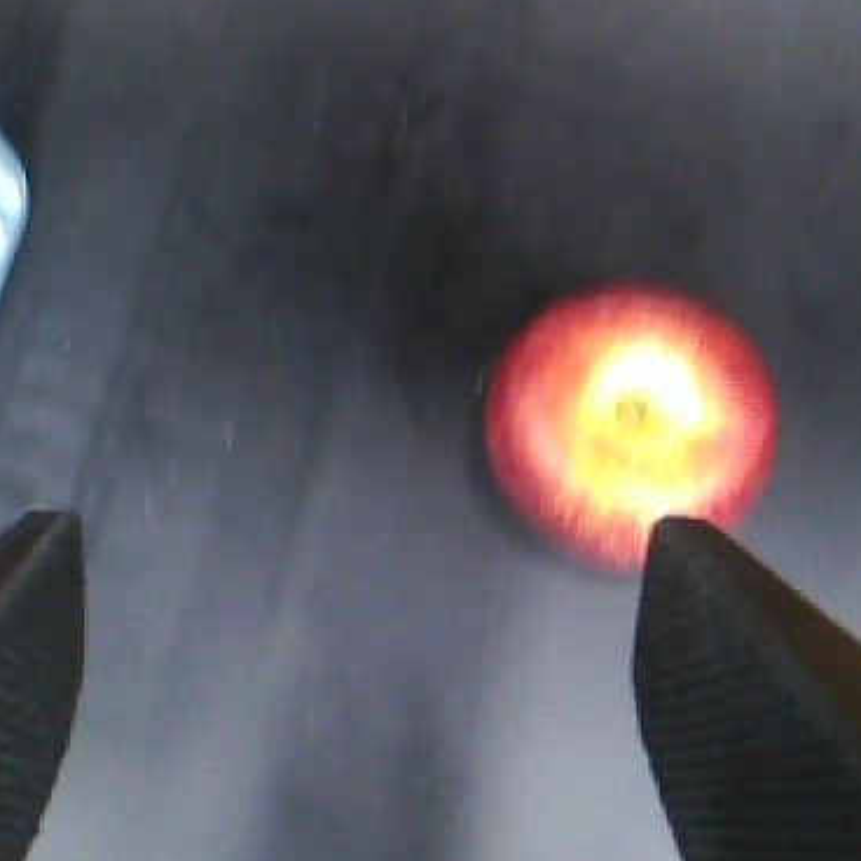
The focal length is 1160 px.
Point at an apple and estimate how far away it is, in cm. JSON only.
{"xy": [632, 398], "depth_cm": 31.2}
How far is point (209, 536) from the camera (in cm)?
38.4
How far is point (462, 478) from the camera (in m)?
0.38
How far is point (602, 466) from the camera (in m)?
0.31
